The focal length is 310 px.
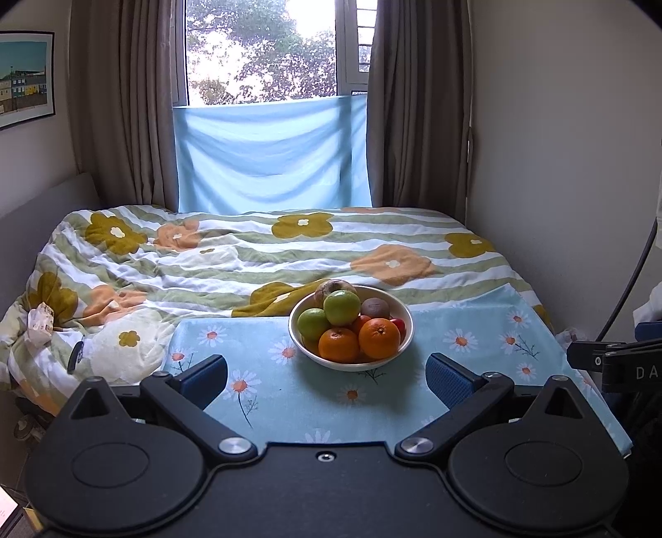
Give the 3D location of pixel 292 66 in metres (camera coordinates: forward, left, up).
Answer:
(1.363, 0.181, 1.205)

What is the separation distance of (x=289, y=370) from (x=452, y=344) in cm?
26.7

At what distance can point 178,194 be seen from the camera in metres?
1.651

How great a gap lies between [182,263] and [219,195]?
2.412 ft

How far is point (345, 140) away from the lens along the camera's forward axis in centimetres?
158.8

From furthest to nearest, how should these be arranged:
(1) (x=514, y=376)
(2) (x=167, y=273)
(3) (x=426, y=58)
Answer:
(3) (x=426, y=58), (2) (x=167, y=273), (1) (x=514, y=376)

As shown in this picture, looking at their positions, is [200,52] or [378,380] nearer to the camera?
[378,380]

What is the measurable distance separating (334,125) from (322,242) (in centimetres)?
79.9

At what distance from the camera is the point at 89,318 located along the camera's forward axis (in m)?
0.800

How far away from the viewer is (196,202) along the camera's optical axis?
1.690 m

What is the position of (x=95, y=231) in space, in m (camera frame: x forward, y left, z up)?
(1.035, 0.986, 0.237)

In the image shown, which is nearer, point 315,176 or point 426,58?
point 426,58

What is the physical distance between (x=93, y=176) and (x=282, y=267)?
1343 millimetres

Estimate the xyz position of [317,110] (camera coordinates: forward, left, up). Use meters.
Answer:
(1.482, 0.043, 0.960)

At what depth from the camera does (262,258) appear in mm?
1116

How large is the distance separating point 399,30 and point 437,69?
28.5cm

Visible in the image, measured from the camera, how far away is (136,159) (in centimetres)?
133.3

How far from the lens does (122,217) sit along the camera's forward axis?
1255 mm

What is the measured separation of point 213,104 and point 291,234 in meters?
0.957

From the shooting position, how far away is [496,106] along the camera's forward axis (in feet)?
3.576

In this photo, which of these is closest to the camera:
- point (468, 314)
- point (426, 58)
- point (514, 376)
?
point (514, 376)

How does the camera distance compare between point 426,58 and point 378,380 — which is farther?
point 426,58

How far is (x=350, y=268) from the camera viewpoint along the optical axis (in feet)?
3.395
